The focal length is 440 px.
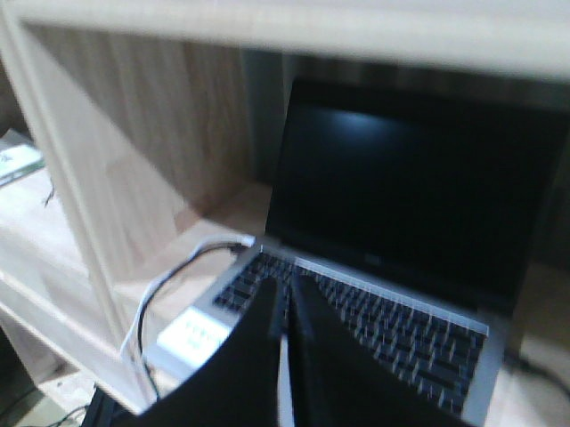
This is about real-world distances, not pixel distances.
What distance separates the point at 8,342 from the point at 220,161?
1.101 metres

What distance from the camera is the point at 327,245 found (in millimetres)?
557

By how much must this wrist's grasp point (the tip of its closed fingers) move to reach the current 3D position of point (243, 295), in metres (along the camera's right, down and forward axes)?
(-0.049, 0.083, 0.387)

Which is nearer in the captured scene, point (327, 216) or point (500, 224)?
point (500, 224)

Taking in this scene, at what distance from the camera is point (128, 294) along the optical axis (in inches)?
21.24

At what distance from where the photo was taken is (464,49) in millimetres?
199

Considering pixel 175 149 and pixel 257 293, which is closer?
pixel 257 293

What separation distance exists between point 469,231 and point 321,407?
0.450 m

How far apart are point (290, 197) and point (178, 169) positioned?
0.157 meters

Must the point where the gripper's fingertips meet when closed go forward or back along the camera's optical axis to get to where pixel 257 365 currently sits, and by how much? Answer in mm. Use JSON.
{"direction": "back", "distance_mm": 46}

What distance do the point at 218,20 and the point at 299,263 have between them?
342 millimetres

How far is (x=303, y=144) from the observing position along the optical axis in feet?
1.856

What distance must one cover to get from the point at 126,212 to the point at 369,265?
0.990ft

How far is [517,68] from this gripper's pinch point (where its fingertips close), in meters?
0.150

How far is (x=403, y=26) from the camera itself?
213 millimetres

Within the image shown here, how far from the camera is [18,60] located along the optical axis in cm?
40.7

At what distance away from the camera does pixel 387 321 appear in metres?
0.464

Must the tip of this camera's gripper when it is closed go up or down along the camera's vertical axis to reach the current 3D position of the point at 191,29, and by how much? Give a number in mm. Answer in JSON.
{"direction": "up", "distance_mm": 138}

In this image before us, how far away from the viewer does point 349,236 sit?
1.776 ft

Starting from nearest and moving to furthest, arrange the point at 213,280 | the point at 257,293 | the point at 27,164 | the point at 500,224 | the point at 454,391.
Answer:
the point at 257,293, the point at 454,391, the point at 500,224, the point at 213,280, the point at 27,164

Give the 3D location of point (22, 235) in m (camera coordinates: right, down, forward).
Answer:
(-0.390, 0.056, 0.656)

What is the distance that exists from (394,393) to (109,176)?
49.3 centimetres

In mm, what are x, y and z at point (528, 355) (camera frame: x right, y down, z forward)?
(237, 154, 434)

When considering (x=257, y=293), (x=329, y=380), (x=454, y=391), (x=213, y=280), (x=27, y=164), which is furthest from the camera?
(x=27, y=164)

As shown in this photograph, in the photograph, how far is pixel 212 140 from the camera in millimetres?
640

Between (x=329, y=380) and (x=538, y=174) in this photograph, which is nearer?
(x=329, y=380)

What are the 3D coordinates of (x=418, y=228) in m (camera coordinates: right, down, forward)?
(0.149, 0.034, 0.498)
